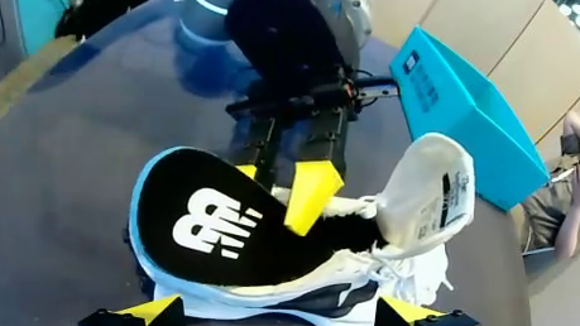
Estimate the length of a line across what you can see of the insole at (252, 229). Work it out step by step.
Physical span ≈ 5.3 cm
Opposite edges: (230, 284), (268, 192)
Apparent span = √((268 − 230)² + (284 − 192)²) = 100 px
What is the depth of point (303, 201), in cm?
14.3
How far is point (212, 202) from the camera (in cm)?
11.9
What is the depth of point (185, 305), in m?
0.184
